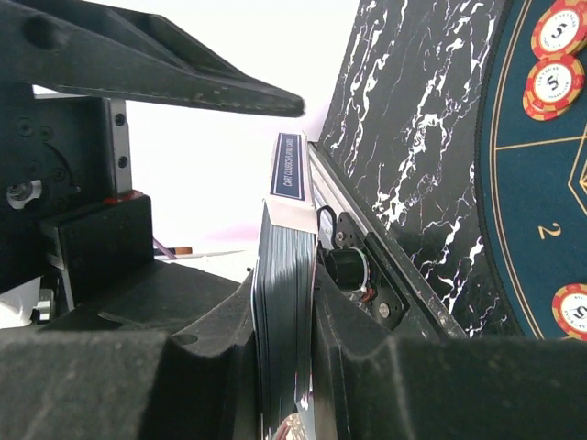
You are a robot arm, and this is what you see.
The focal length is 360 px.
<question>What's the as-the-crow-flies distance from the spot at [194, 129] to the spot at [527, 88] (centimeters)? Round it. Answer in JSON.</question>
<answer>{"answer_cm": 51}</answer>
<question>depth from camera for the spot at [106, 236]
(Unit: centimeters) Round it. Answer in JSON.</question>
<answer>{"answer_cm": 17}</answer>
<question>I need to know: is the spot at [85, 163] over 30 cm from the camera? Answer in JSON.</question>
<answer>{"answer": false}</answer>
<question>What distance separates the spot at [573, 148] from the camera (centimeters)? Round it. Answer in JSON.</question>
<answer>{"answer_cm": 26}</answer>
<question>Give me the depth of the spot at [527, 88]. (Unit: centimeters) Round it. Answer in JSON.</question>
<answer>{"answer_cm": 28}</answer>
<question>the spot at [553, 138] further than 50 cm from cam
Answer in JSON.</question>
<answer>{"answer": false}</answer>
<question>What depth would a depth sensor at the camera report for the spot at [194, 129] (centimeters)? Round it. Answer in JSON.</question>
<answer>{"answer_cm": 64}</answer>
